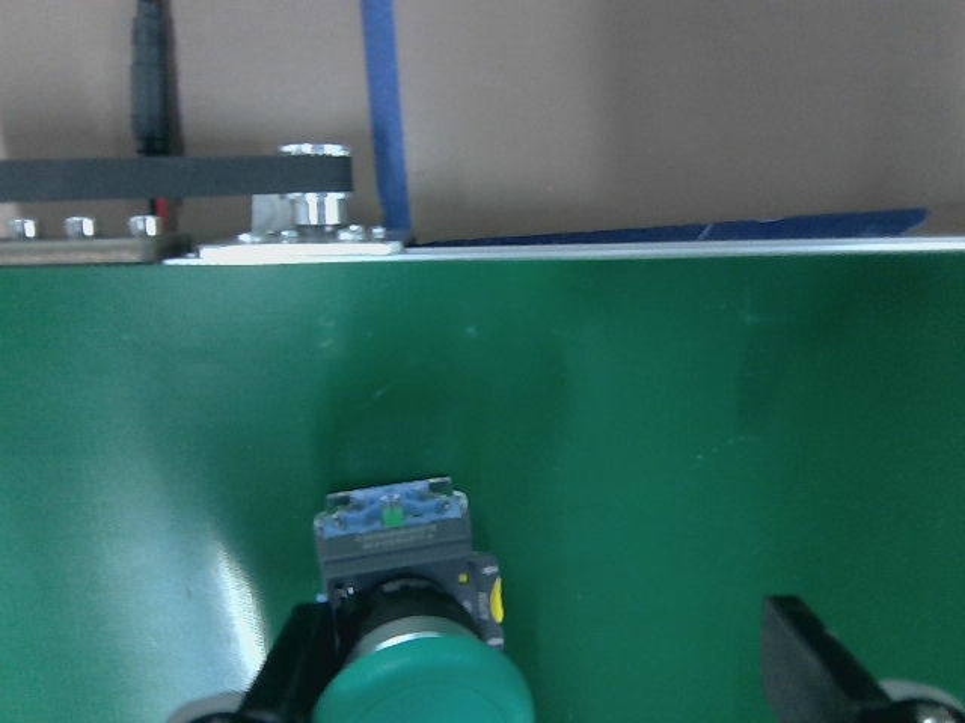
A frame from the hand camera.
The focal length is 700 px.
The distance separating the green button at (447, 678) from the fingertips is 0.036 m.
